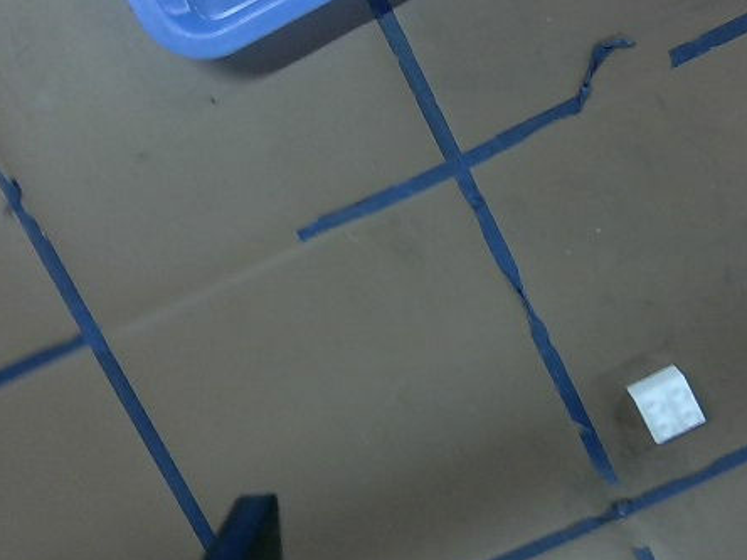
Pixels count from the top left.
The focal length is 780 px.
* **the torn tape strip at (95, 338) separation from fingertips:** 38.2 centimetres
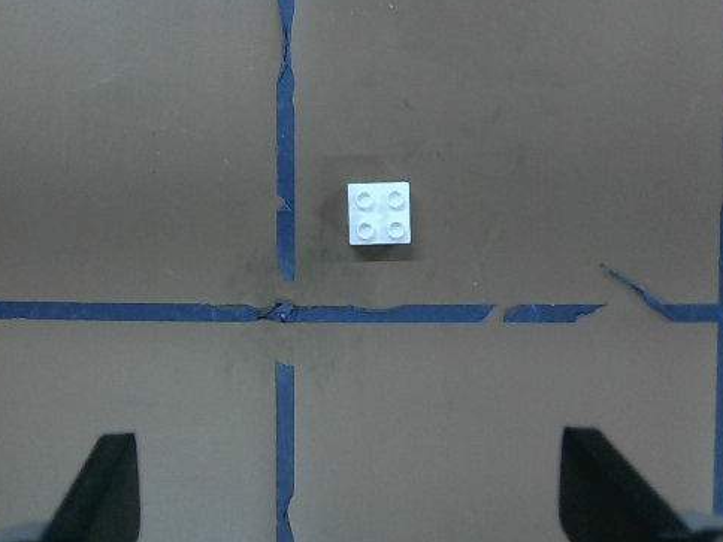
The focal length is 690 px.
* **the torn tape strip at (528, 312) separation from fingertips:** 24.5 centimetres
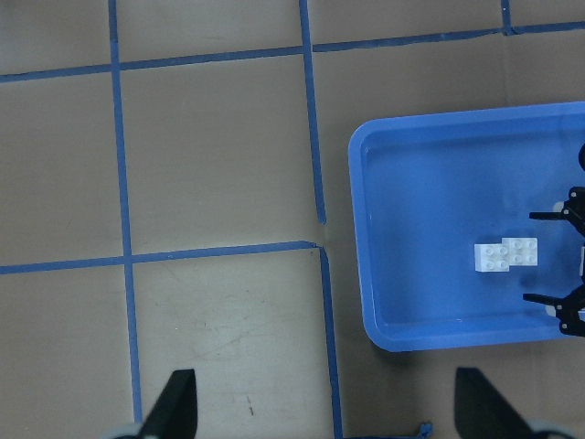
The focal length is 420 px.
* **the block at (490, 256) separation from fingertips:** 39.4 centimetres
